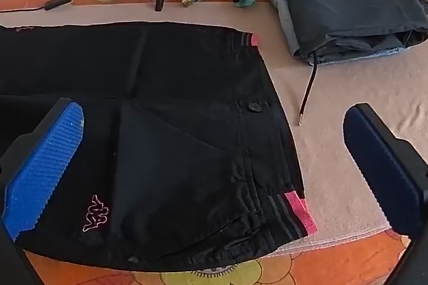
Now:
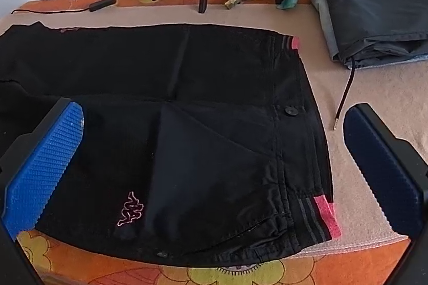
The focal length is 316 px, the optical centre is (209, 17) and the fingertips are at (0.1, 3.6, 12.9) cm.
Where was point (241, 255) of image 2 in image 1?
[216, 256]
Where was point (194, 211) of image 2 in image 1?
[162, 213]
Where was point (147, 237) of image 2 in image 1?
[115, 241]
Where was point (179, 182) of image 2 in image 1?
[144, 183]
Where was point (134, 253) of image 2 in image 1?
[104, 259]
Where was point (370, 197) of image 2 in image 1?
[345, 193]
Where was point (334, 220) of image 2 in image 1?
[308, 216]
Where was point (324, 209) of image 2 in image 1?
[297, 205]
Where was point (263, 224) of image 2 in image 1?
[235, 223]
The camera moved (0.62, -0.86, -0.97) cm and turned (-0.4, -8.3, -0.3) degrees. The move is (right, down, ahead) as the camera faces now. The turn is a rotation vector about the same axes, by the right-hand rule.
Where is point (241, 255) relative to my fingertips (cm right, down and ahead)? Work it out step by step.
Same point in image 1: (216, 256)
Lens distortion: too large to triangulate
Depth ≈ 21.2 cm
Right of the camera ≈ 2.7 cm
Down from the camera ≈ 20.3 cm
Offset = (right, down, depth) − fingertips = (2.7, 20.3, 21.2) − (0.1, 3.6, 12.9) = (2.6, 16.7, 8.3) cm
Would closing now pinch that exact spot? no
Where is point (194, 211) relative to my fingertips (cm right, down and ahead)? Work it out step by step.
Same point in image 1: (162, 213)
Lens distortion: too large to triangulate
Depth ≈ 25.9 cm
Right of the camera ≈ -1.4 cm
Down from the camera ≈ 18.5 cm
Offset = (right, down, depth) − fingertips = (-1.4, 18.5, 25.9) − (0.1, 3.6, 12.9) = (-1.5, 14.9, 13.0) cm
Would closing now pinch that exact spot? no
